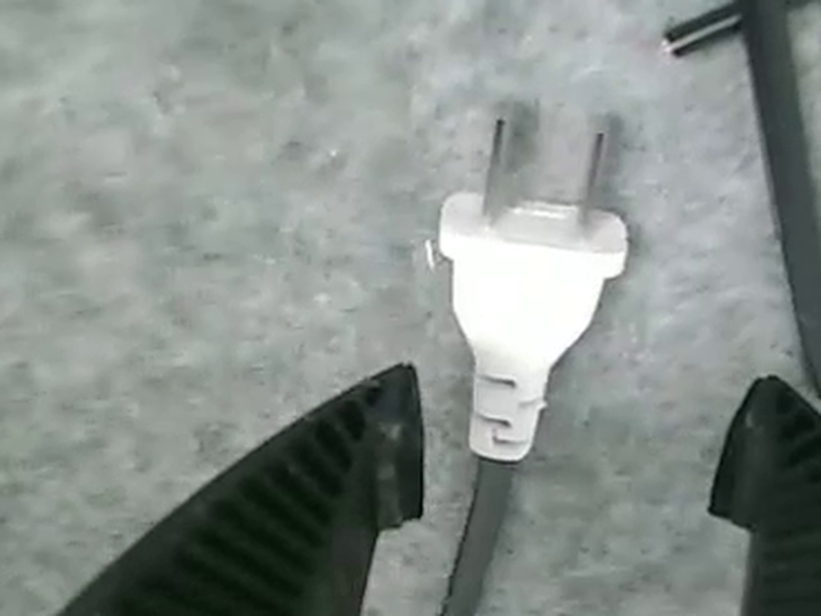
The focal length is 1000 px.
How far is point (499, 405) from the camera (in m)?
0.147
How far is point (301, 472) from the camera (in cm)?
10.6
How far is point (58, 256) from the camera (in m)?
0.142
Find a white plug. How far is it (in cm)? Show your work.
Pixel: (535, 263)
Edge pixels: (452, 299), (617, 274)
Size in the image = sqrt((617 - 452)^2 + (299 - 274)^2) = 167 px
Actual size ≈ 2.3 cm
Depth = focal length * actual size / size in the image = 1000 * 2.3 / 167 = 13.8 cm
